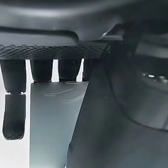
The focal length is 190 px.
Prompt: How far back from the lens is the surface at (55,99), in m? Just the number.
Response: 0.127

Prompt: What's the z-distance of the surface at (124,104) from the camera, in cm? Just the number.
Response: 6.0

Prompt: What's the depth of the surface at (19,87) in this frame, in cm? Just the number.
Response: 15.2

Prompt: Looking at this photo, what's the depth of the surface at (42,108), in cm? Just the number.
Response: 12.2

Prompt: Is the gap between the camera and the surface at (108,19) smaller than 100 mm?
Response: Yes

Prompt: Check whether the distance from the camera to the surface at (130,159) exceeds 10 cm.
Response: No

